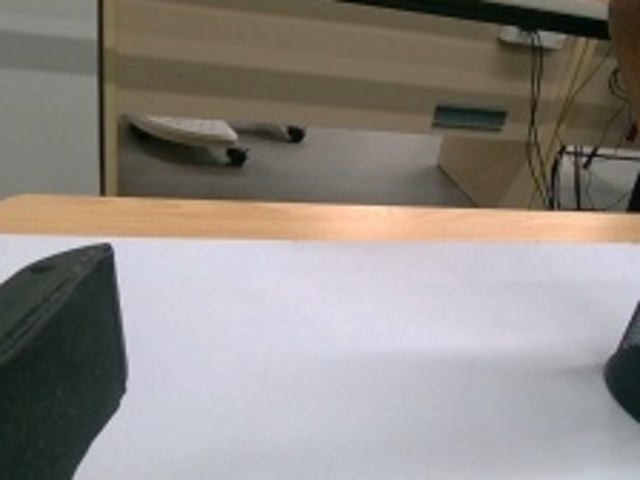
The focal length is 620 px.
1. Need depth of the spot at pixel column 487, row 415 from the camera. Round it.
Around 0.31 m.
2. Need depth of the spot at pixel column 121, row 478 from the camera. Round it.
Around 0.25 m.
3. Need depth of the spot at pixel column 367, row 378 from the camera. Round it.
Around 0.32 m.
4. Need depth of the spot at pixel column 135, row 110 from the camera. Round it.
Around 1.42 m.
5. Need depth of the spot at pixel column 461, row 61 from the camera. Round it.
Around 1.51 m.
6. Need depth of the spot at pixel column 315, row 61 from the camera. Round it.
Around 1.44 m.
